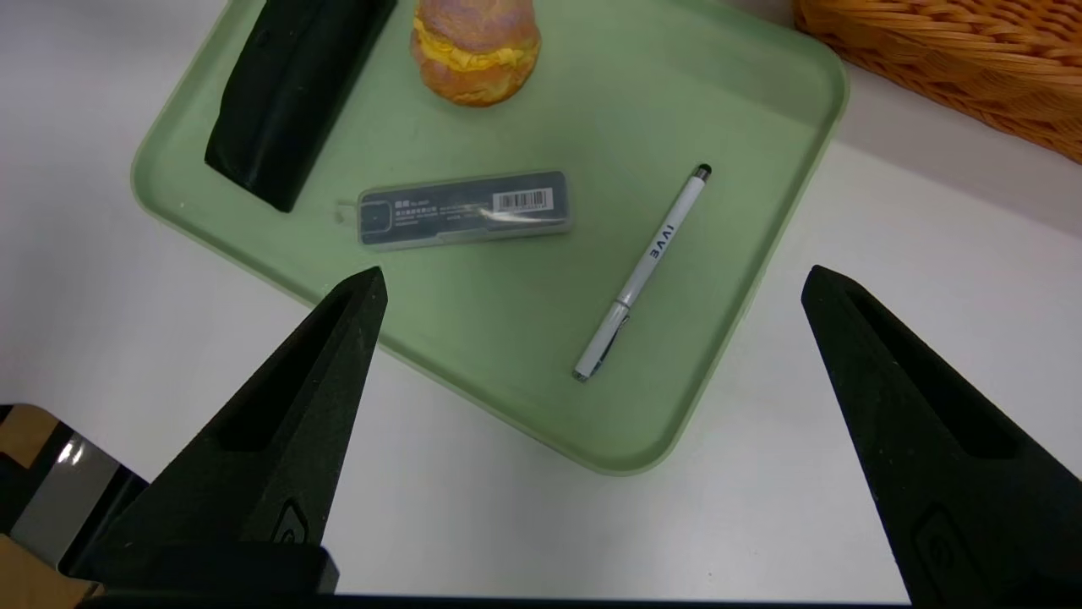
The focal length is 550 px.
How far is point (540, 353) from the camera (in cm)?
31.0
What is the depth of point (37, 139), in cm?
38.2
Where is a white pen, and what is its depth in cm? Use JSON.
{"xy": [592, 360], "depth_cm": 29.9}
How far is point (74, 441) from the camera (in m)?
0.427
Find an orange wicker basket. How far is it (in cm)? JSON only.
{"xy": [986, 53], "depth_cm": 22.2}
